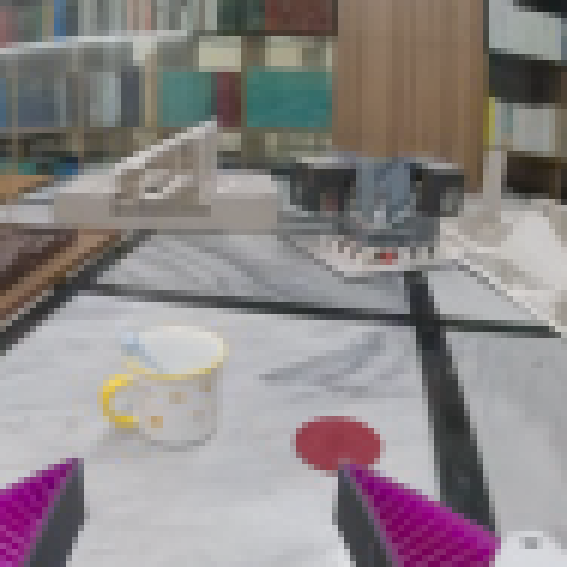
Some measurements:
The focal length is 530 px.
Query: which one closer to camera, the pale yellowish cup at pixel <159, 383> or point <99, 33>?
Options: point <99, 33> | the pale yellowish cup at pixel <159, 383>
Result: the pale yellowish cup at pixel <159, 383>
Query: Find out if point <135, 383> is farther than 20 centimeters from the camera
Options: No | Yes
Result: Yes
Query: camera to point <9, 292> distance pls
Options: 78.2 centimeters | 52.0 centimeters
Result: 78.2 centimeters
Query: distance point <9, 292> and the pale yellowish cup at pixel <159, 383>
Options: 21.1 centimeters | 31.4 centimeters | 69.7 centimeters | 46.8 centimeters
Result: 46.8 centimeters
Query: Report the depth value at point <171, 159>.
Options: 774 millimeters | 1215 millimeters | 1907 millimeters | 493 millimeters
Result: 1215 millimeters
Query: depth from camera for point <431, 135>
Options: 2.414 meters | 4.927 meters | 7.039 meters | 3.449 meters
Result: 2.414 meters
